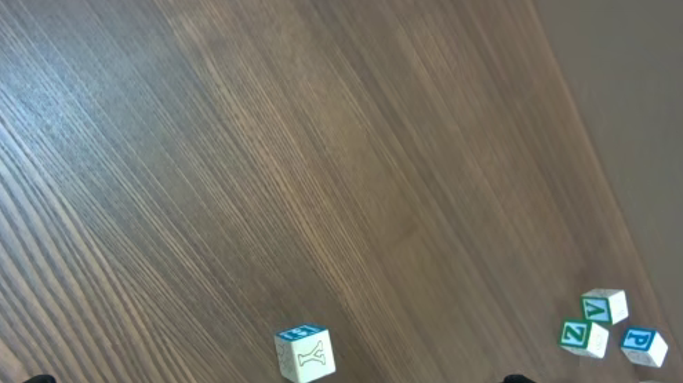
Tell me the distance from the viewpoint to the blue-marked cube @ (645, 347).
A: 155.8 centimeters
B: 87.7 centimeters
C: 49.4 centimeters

C

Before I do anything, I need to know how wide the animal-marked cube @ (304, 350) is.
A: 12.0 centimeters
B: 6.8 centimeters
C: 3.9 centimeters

C

